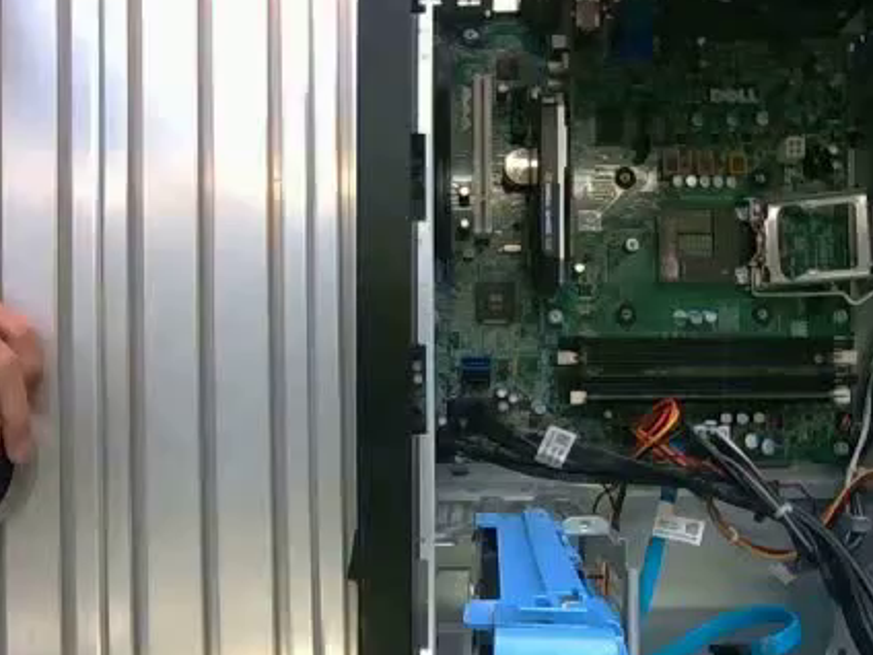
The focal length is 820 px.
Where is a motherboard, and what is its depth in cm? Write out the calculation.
Position in the image: (618, 176)
Opposite edges: (638, 415), (654, 41)
Size in the image = √((654 - 638)² + (415 - 41)²) = 374 px
True size ≈ 20.5 cm
Depth = focal length × true size / size in the image = 820 × 20.5 / 374 = 44.9 cm
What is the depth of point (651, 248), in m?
0.448
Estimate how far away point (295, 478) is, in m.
0.459
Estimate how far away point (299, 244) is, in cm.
46.2
